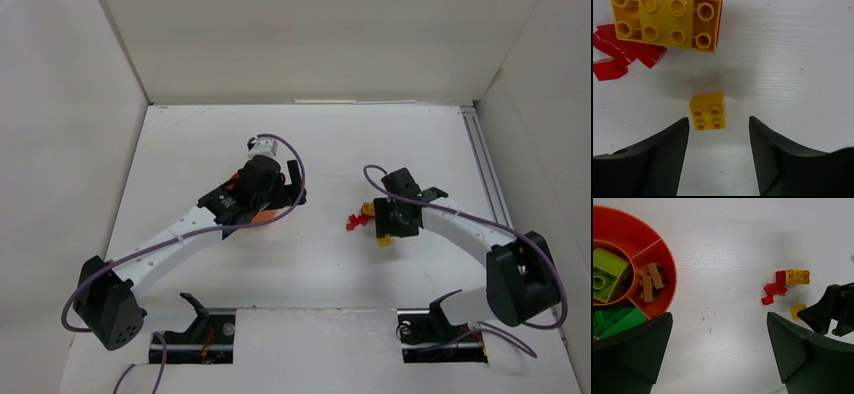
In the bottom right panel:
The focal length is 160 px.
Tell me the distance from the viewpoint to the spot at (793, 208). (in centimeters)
Roughly 38.6 cm.
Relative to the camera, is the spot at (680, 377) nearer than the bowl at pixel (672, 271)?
Nope.
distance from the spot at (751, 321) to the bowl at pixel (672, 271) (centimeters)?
Roughly 21.4 cm.
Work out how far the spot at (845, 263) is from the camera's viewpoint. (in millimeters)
Roughly 464 mm.
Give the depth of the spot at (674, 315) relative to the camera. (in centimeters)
Roughly 29.2 cm.
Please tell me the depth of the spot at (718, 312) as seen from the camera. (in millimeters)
Roughly 324 mm.
